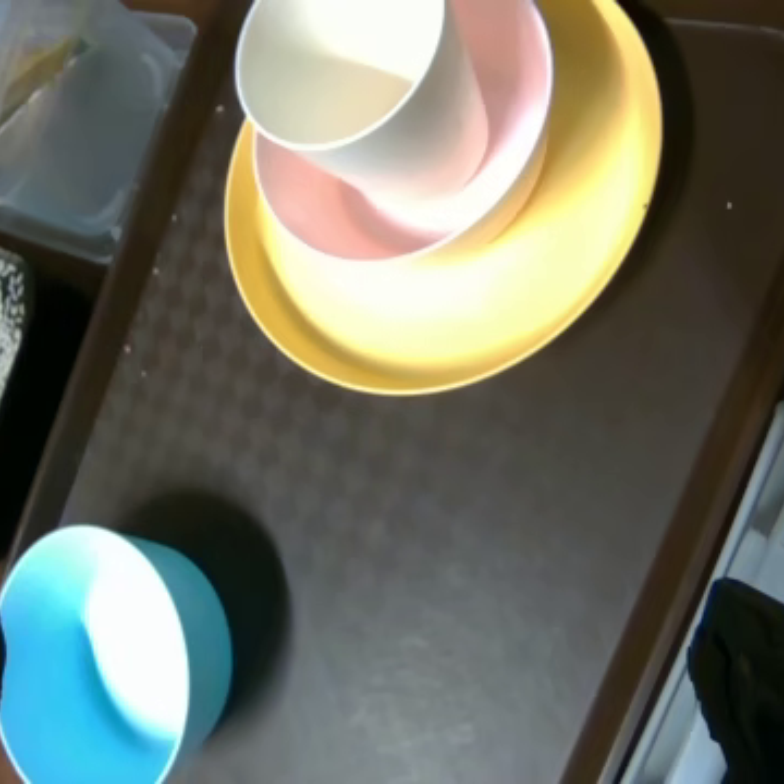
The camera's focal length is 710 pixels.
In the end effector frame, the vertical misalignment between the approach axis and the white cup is 2.8 inches up.
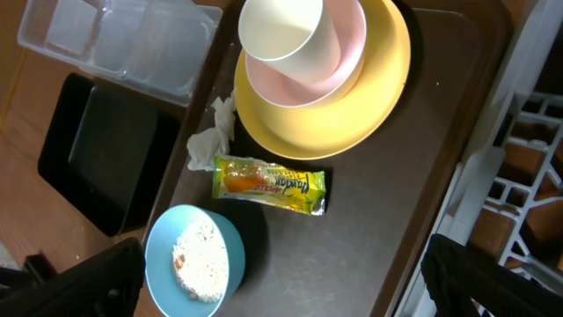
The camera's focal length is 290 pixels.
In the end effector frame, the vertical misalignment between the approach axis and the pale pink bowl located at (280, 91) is 0.5 inches up.
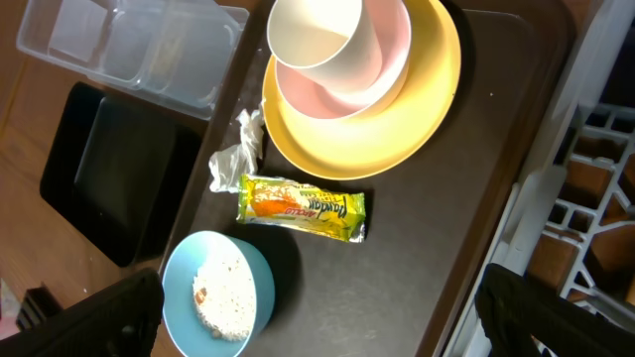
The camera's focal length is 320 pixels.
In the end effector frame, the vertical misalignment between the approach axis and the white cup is 2.8 inches up.
